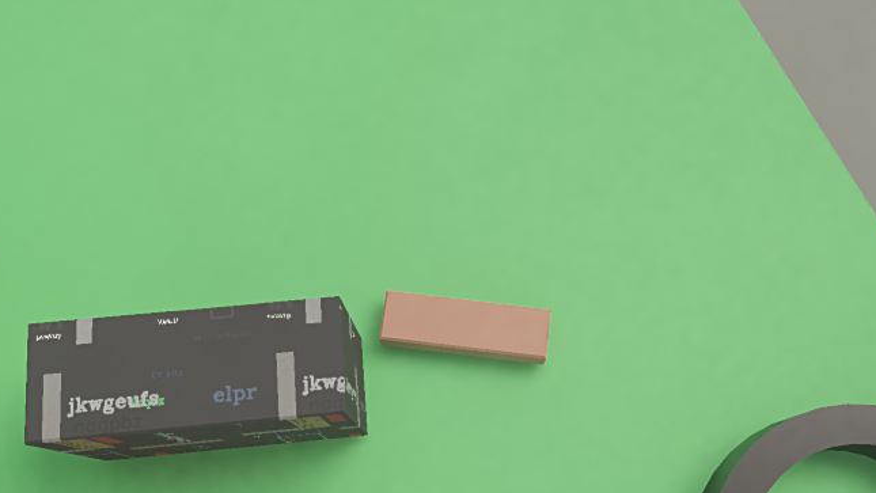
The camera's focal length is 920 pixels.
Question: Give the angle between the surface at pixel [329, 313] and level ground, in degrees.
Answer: 0

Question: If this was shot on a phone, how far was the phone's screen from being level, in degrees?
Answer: 17

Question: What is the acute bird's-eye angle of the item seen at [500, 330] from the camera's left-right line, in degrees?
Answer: 8

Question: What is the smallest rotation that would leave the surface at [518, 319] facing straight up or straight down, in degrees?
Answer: 0

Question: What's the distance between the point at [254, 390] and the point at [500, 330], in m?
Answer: 0.09

